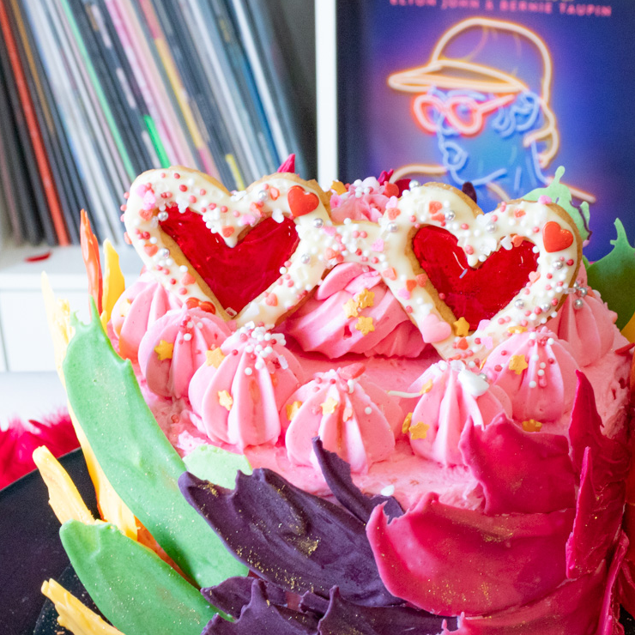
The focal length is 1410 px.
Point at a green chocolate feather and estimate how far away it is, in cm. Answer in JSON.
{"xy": [139, 456], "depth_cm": 39.2}
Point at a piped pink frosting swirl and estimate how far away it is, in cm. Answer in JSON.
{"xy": [353, 317], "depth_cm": 42.2}
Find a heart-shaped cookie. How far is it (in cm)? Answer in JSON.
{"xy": [476, 267], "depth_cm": 42.2}
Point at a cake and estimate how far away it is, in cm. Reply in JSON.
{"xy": [366, 482], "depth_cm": 39.1}
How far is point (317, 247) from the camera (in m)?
0.42
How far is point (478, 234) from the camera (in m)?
0.41
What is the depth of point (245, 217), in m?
0.42
